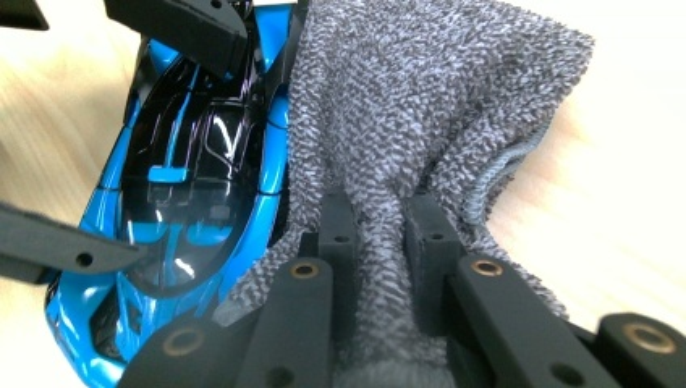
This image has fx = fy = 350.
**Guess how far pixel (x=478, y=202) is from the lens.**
approx. 0.089 meters

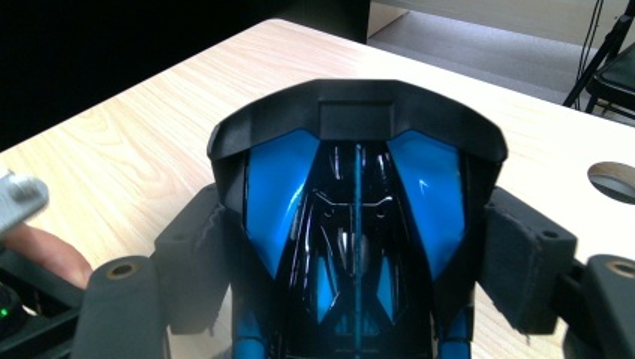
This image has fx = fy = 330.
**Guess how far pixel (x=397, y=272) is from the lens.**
approx. 0.080 meters

